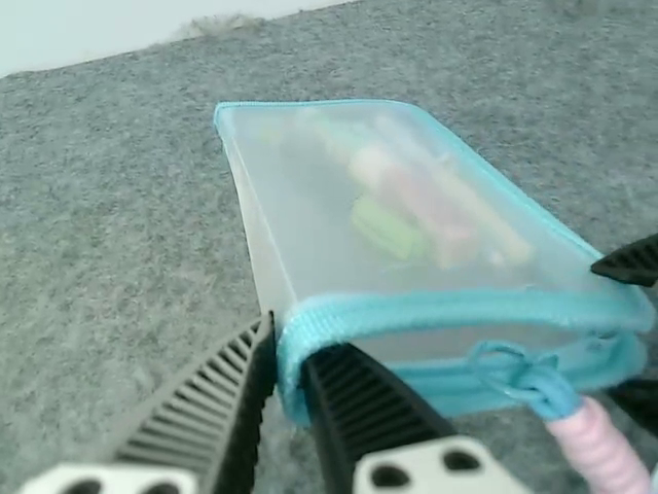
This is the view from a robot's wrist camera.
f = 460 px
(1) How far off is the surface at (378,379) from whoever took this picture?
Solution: 4.0 inches
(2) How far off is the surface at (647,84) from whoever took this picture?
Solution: 9.6 inches
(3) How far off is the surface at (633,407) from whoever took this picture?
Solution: 6.1 inches
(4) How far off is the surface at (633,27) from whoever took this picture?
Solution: 10.7 inches
